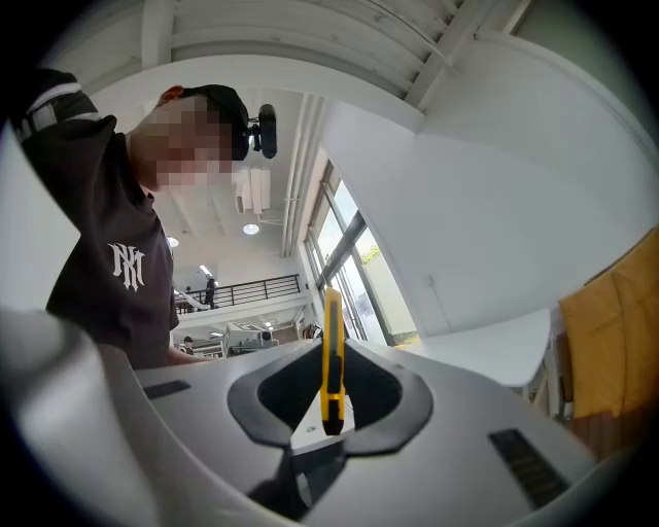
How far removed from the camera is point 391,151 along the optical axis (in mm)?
1404

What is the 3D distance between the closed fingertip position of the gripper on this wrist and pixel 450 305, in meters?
1.443

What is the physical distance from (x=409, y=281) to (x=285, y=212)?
433.7 centimetres

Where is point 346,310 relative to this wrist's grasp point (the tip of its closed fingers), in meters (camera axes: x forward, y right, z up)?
(3.410, 0.326, -1.087)

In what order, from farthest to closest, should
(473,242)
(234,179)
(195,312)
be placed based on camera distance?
1. (195,312)
2. (234,179)
3. (473,242)

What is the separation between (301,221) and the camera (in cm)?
498.7

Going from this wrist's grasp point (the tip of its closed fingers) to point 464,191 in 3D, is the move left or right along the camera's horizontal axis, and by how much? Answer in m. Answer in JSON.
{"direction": "right", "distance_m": 0.972}

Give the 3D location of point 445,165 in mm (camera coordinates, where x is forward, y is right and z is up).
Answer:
(954, 893, 766)

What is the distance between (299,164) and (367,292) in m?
3.376

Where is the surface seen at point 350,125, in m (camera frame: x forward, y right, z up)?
(1.917, 0.272, 2.094)

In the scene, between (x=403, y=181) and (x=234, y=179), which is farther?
(x=234, y=179)

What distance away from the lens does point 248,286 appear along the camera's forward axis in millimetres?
5632

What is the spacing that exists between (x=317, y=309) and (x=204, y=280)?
4873 millimetres

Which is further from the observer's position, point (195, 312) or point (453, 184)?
point (195, 312)

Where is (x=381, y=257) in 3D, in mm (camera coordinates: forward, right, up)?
(2349, 757, 58)

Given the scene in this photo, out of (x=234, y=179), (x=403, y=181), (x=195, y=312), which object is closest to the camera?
(x=403, y=181)

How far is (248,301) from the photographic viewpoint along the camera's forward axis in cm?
539.5

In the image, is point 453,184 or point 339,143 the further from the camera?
point 339,143

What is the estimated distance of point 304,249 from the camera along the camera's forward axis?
5906mm

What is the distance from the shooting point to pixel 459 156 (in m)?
0.829

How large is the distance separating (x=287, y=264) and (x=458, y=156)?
6.552 m

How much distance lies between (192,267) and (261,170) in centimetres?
512.1

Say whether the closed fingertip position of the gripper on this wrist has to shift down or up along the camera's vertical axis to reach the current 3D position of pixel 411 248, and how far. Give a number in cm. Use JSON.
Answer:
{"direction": "up", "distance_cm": 18.2}

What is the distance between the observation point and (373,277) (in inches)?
102.21

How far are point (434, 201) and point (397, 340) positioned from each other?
203.1 cm

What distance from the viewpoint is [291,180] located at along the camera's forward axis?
3.758 m

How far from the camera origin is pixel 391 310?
7.436 ft
